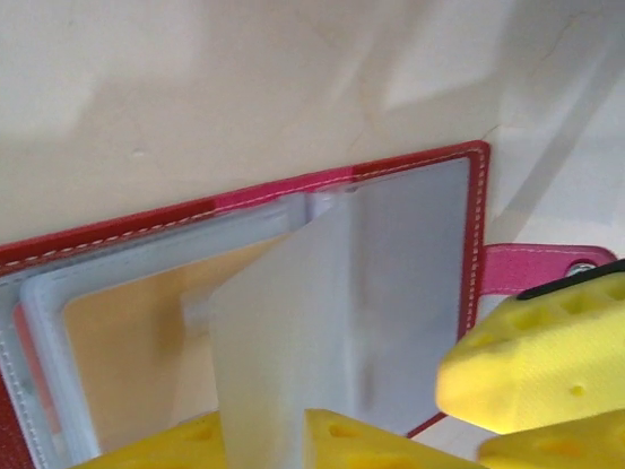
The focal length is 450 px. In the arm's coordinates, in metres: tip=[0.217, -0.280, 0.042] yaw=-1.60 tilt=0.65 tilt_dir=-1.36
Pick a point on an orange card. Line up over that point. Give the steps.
Orange card: pixel (128, 335)
Where the gripper would land: (227, 393)
Gap right in the image ≈ -0.023 m
Gap up in the image ≈ 0.022 m
Image right, in the arm's axes = (cos(yaw), sin(yaw)) = (cos(-1.60), sin(-1.60)) = (-0.029, -1.000)
Image up, in the arm's axes = (-sin(yaw), cos(yaw)) = (1.000, -0.029)
Move = gap right × image right + gap up × image up = -0.023 × (-0.029, -1.000) + 0.022 × (1.000, -0.029) = (0.023, 0.022) m
Target = tip + move = (0.217, -0.280) + (0.023, 0.022) = (0.240, -0.258) m
Distance to move = √(0.023² + 0.022²) = 0.032 m
Lined up before the move (within 0.02 m)? 0.032 ≥ 0.02, so no
